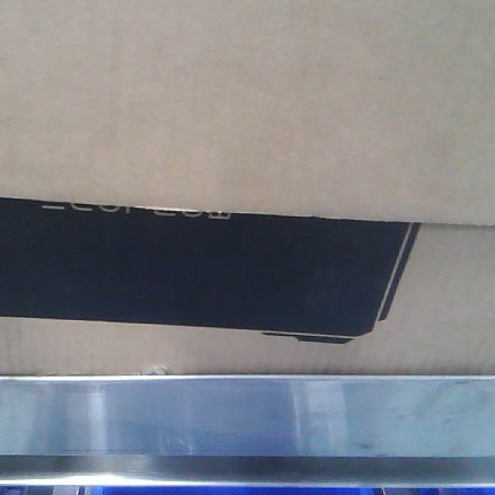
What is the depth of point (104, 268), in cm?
26.1
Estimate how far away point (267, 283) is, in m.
0.266
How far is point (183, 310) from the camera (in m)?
0.276
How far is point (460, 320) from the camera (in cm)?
27.8
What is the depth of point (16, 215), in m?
0.247
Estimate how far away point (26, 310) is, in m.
0.275
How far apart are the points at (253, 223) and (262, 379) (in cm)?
9.4
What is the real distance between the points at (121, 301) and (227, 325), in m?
0.055
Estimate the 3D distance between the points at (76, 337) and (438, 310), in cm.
18.1
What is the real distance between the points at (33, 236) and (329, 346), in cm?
16.0
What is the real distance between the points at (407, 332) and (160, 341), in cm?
12.5
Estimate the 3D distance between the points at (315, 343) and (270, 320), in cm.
2.9
